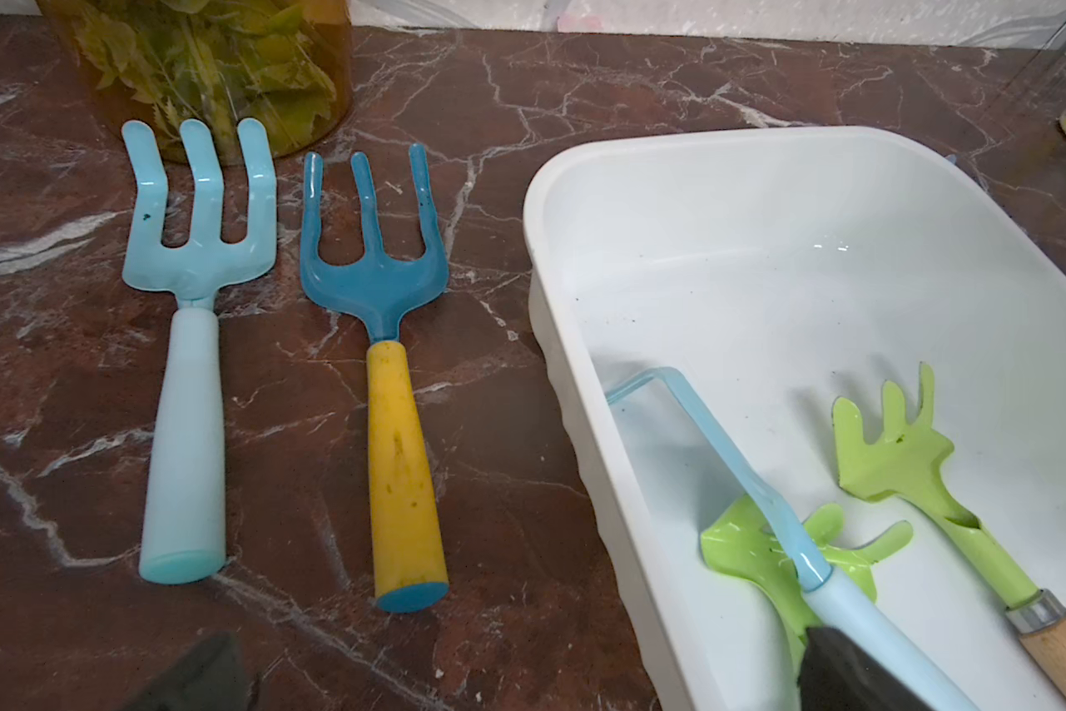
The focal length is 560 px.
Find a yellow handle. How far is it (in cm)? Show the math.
Location: (409, 558)
Edges: (395, 342), (413, 610)
Apparent size = √((413 - 395)² + (610 - 342)²) = 269 px
Physical size ≈ 10.1 cm
Distance from the camera = focal length × physical size / apparent size = 560 × 10.1 / 269 = 21.0 cm
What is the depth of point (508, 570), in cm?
21.9
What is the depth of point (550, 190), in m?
0.233
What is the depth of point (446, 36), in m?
0.410
